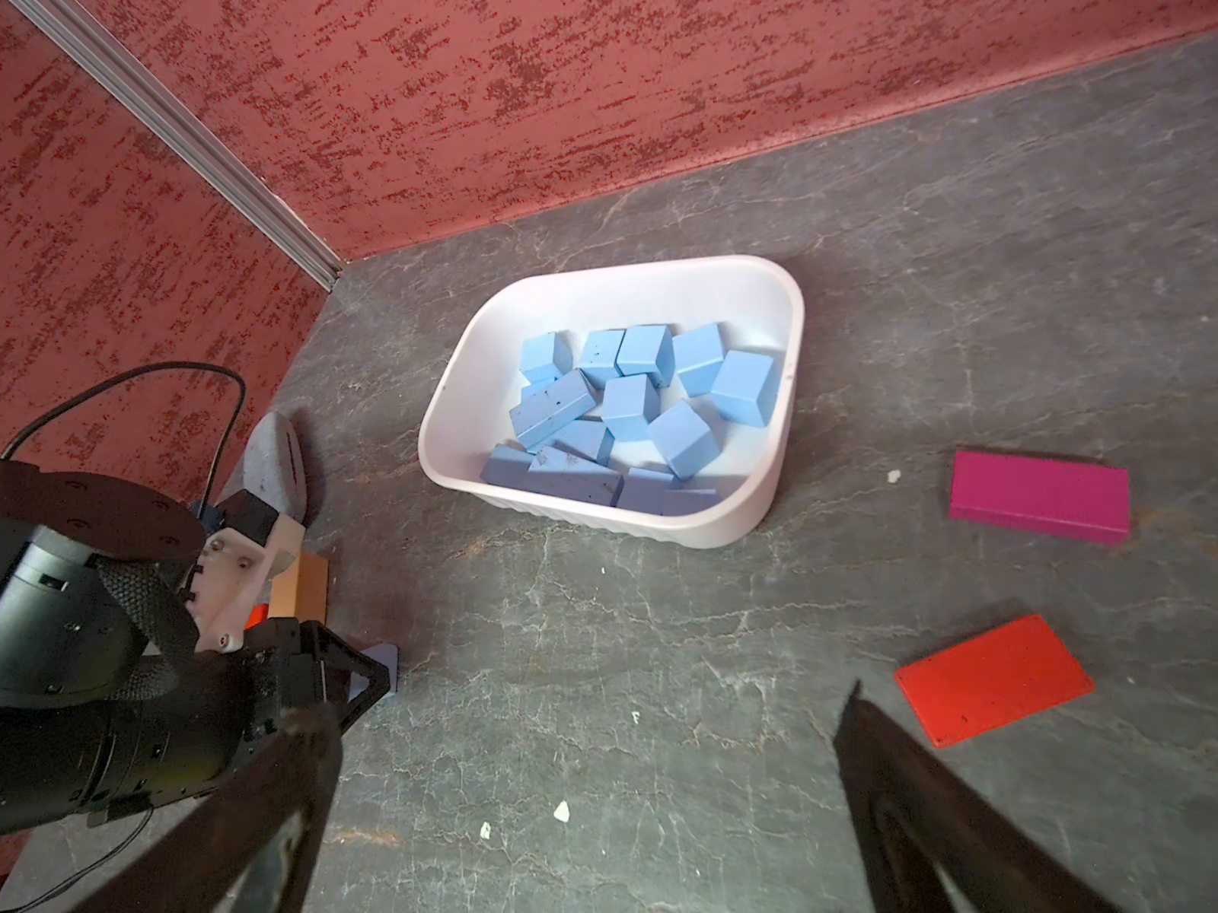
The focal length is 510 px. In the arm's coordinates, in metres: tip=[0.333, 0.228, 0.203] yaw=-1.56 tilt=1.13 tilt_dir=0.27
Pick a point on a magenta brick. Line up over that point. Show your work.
Magenta brick: at (1040, 496)
Spot straight below the gripper: (779, 791)
Offset right in the picture ≈ 0.134 m
Offset up in the picture ≈ 0.102 m
Picture right, in the arm's axes = (cos(yaw), sin(yaw)) = (cos(-1.56), sin(-1.56)) = (0.011, -1.000)
Picture up, in the arm's axes = (-sin(yaw), cos(yaw)) = (1.000, 0.011)
Move = offset right × picture right + offset up × picture up = 0.134 × (0.011, -1.000) + 0.102 × (1.000, 0.011) = (0.103, -0.133) m
Goal = tip + move = (0.333, 0.228) + (0.103, -0.133) = (0.436, 0.095) m
Length of the move = √(0.103² + (-0.133)²) = 0.168 m
Already lined up (within 0.02 m)? 0.168 ≥ 0.02, so no
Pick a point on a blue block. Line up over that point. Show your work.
Blue block: at (745, 388)
Spot straight below the gripper: (779, 791)
Offset right in the picture ≈ 0.024 m (measured in the arm's xy plane; from this camera angle, the point appears left of the landing spot)
Offset up in the picture ≈ 0.185 m
Picture right, in the arm's axes = (cos(yaw), sin(yaw)) = (cos(-1.56), sin(-1.56)) = (0.011, -1.000)
Picture up, in the arm's axes = (-sin(yaw), cos(yaw)) = (1.000, 0.011)
Move = offset right × picture right + offset up × picture up = 0.024 × (0.011, -1.000) + 0.185 × (1.000, 0.011) = (0.185, -0.022) m
Goal = tip + move = (0.333, 0.228) + (0.185, -0.022) = (0.518, 0.206) m
Length of the move = √(0.185² + (-0.022)²) = 0.186 m
Already lined up (within 0.02 m)? 0.186 ≥ 0.02, so no
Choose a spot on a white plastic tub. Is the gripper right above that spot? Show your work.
White plastic tub: at (740, 293)
Spot straight below the gripper: (779, 791)
Offset right in the picture ≈ 0.034 m (measured in the arm's xy plane; from this camera angle, the point appears left of the landing spot)
Offset up in the picture ≈ 0.243 m
Picture right, in the arm's axes = (cos(yaw), sin(yaw)) = (cos(-1.56), sin(-1.56)) = (0.011, -1.000)
Picture up, in the arm's axes = (-sin(yaw), cos(yaw)) = (1.000, 0.011)
Move = offset right × picture right + offset up × picture up = 0.034 × (0.011, -1.000) + 0.243 × (1.000, 0.011) = (0.243, -0.031) m
Goal = tip + move = (0.333, 0.228) + (0.243, -0.031) = (0.576, 0.197) m
Length of the move = √(0.243² + (-0.031)²) = 0.245 m
Lined up (within 0.02 m)? 0.245 ≥ 0.02, so no
